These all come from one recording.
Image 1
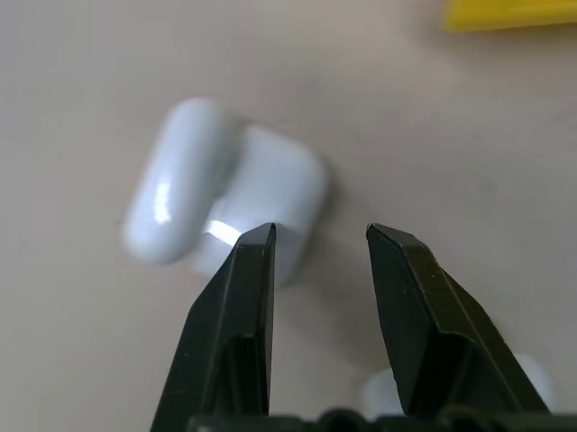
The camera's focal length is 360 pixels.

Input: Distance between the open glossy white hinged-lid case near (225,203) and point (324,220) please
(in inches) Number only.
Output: 1.2
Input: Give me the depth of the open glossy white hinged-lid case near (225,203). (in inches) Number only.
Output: 4.2
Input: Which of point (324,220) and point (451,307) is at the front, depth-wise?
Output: point (451,307)
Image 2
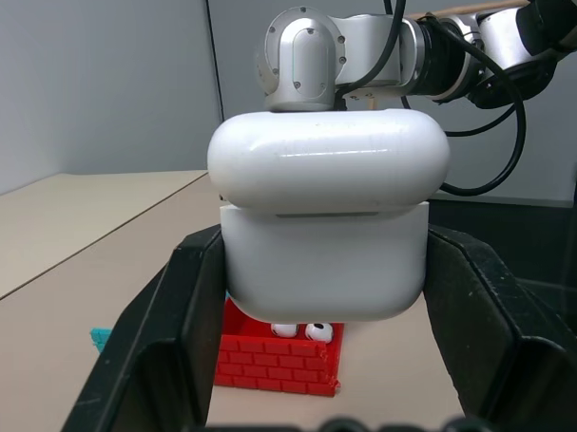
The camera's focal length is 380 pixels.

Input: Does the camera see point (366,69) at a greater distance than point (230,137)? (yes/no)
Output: yes
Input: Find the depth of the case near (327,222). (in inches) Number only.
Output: 3.4
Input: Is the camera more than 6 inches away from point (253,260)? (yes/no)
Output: no
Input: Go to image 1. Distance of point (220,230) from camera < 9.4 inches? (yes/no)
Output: yes
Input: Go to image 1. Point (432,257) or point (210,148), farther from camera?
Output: point (210,148)
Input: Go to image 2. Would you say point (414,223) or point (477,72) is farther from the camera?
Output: point (477,72)
